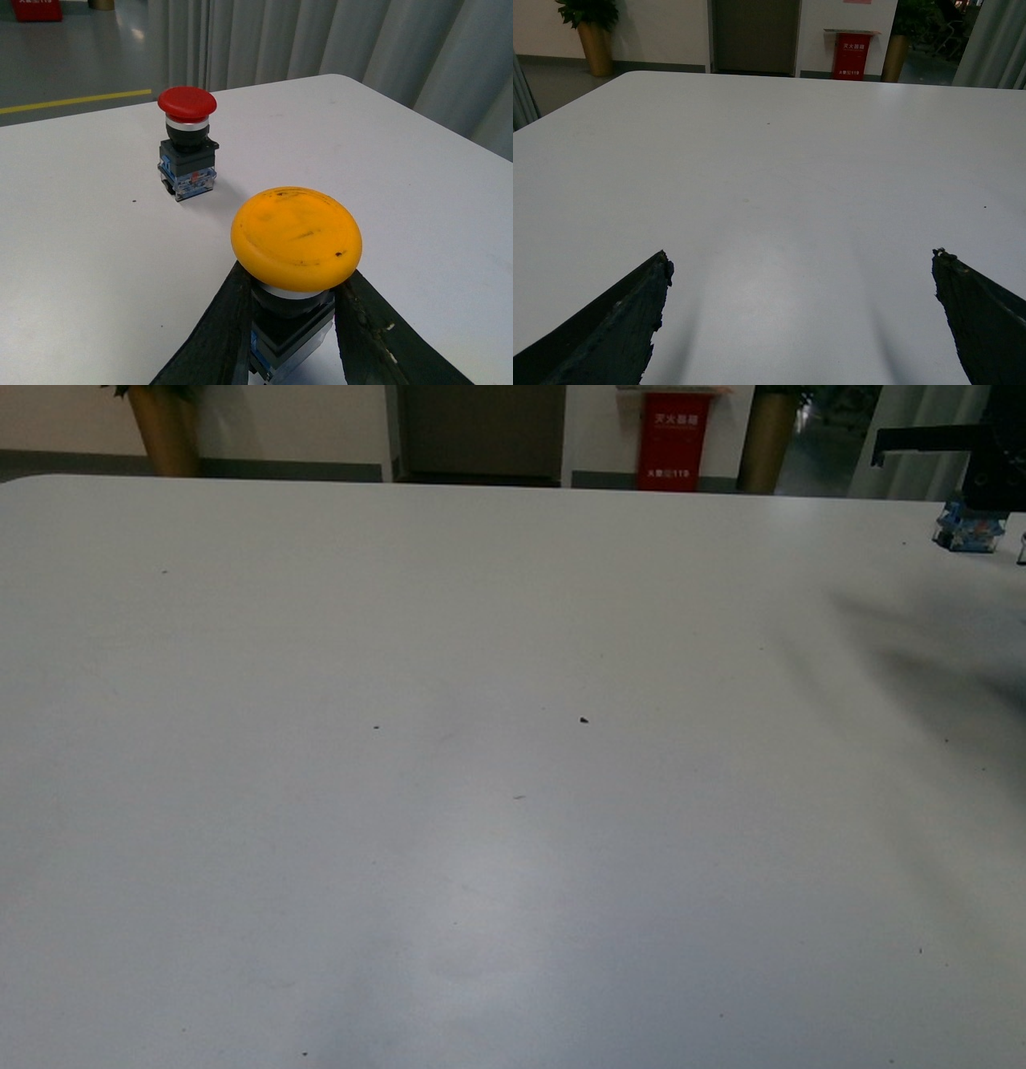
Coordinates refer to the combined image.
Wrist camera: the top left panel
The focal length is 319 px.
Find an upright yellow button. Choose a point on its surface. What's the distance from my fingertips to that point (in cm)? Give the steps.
Where the fingertips would meet: at (281, 267), depth ≈ 10.0 cm
Upright yellow button: at (296, 238), depth ≈ 8.4 cm
Forward = object depth - fingertip depth = 8.4 - 10.0 = -1.6 cm
Right of the fingertips ≈ 0.3 cm
Down from the fingertips ≈ -1.1 cm
Distance = √(forward² + right² + down²) = √((-1.6)² + 0.3² + (-1.1)²) = 2.0 cm
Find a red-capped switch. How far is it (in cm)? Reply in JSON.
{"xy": [186, 140], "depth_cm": 22.4}
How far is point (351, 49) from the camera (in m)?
0.782
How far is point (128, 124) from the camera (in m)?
0.321
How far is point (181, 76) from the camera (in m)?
1.460
